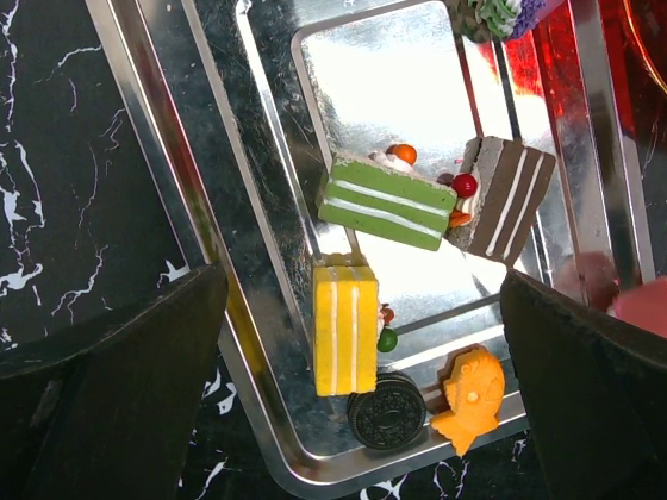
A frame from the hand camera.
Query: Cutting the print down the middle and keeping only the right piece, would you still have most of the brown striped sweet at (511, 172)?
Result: Yes.
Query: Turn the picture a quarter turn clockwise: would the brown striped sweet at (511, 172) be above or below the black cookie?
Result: Below.
